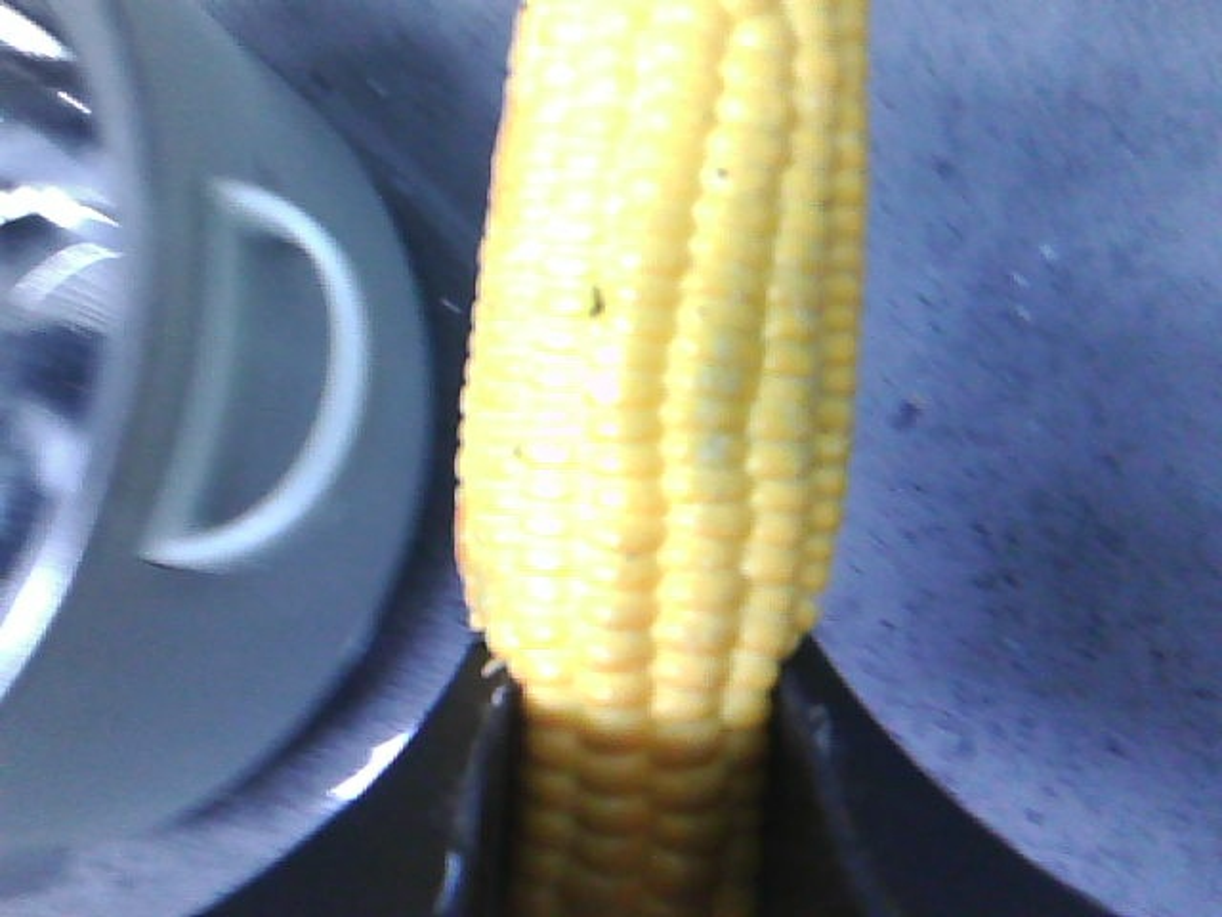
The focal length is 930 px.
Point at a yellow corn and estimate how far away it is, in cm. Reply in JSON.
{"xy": [659, 390], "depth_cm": 9.1}
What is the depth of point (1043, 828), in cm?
23.9
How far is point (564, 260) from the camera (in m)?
0.093
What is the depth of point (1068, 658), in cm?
24.5
